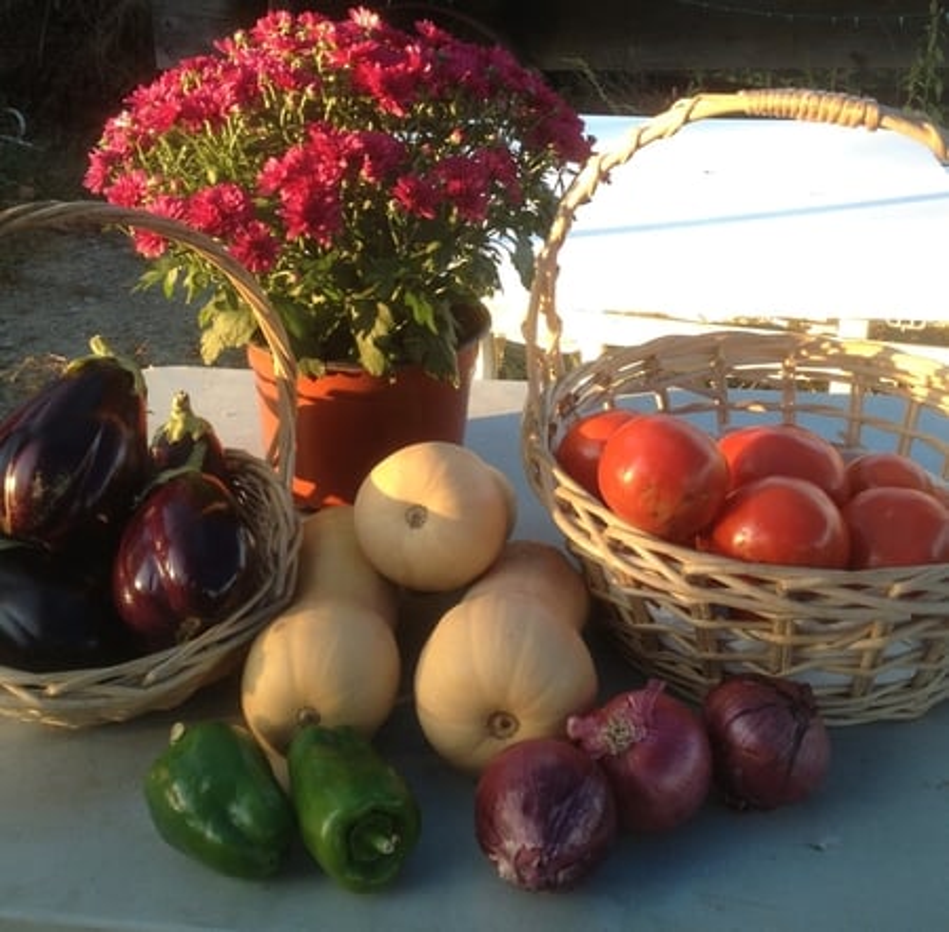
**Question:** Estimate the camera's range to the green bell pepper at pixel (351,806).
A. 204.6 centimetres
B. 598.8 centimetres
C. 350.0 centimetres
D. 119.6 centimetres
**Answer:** D. 119.6 centimetres

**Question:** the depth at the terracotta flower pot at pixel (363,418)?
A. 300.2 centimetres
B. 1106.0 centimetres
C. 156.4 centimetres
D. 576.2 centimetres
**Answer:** C. 156.4 centimetres

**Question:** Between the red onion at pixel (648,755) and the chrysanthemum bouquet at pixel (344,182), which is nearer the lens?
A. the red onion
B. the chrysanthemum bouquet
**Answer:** A. the red onion

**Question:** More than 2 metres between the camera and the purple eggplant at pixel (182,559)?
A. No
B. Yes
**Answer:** A. No

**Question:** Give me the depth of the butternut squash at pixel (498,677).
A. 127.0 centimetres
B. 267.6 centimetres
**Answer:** A. 127.0 centimetres

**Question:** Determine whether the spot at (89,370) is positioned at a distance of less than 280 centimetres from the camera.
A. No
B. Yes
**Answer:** B. Yes

